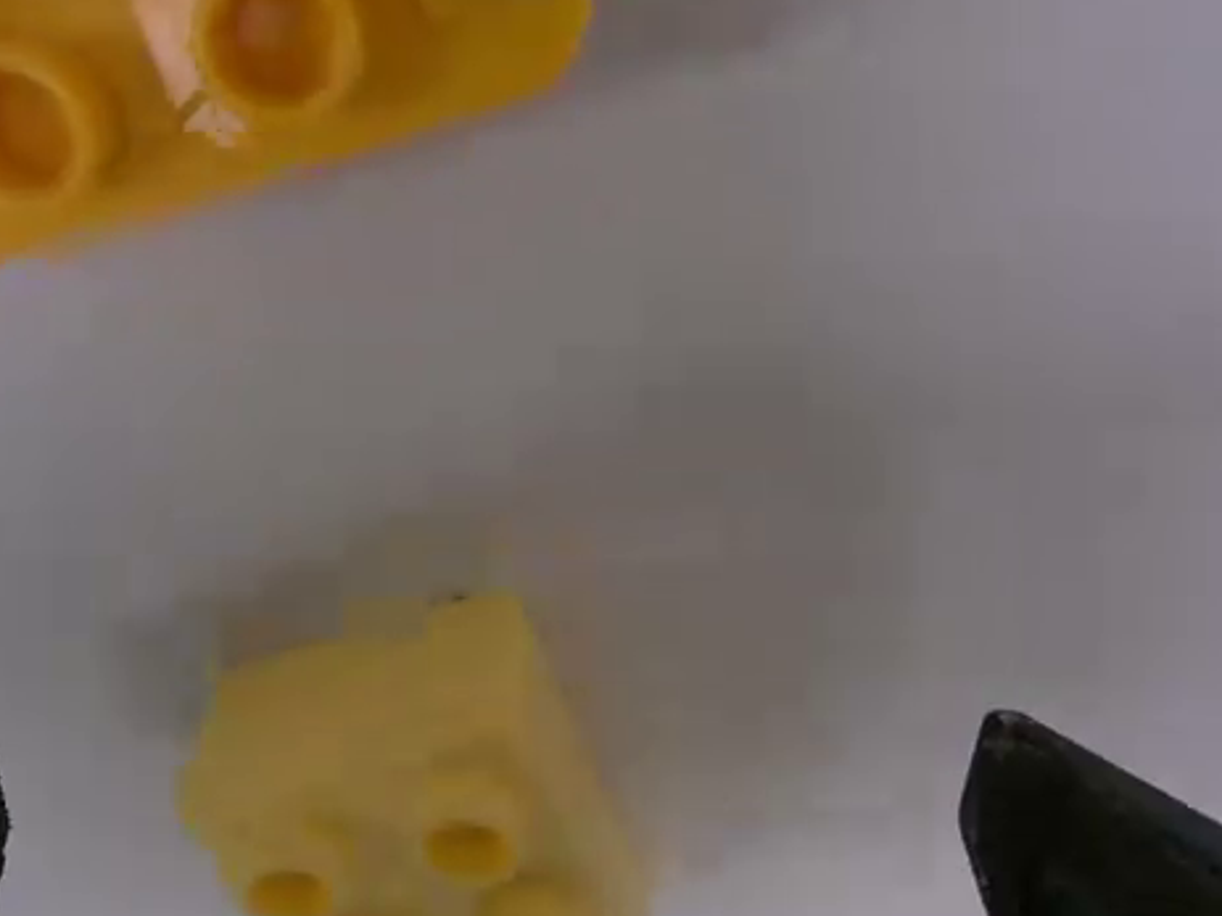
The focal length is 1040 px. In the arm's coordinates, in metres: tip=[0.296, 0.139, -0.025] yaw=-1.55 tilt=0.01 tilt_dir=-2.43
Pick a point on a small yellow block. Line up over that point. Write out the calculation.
Small yellow block: pixel (431, 822)
Where the gripper would land: (480, 777)
Gap right in the image ≈ -0.004 m
Gap up in the image ≈ 0.001 m
Image right, in the arm's axes = (cos(yaw), sin(yaw)) = (cos(-1.55), sin(-1.55)) = (0.021, -1.000)
Image up, in the arm's axes = (-sin(yaw), cos(yaw)) = (1.000, 0.021)
Move = gap right × image right + gap up × image up = -0.004 × (0.021, -1.000) + 0.001 × (1.000, 0.021) = (0.001, 0.004) m
New position = tip + move = (0.296, 0.139) + (0.001, 0.004) = (0.297, 0.143) m
Length of the move = √(0.001² + 0.004²) = 0.004 m
Lined up already (within 0.02 m)? 0.004 < 0.02, so yes
